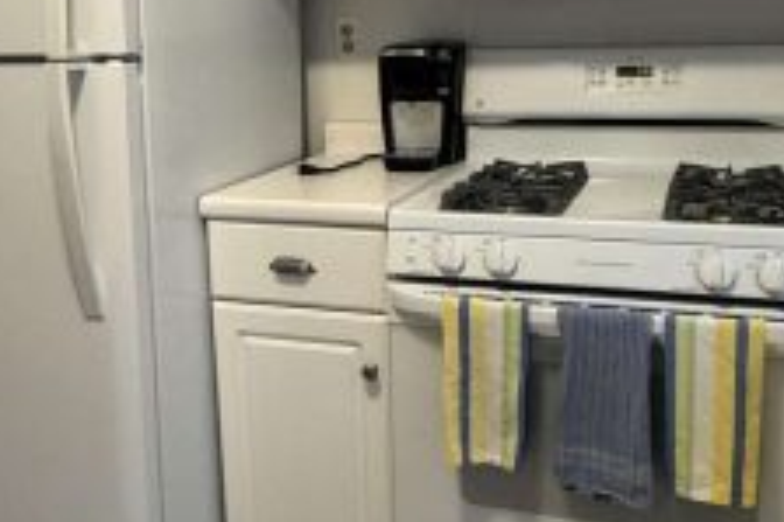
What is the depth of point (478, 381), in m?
1.51
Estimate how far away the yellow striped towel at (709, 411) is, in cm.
137.9
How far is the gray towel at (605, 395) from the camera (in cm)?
141.6
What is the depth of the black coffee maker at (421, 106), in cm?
202.3
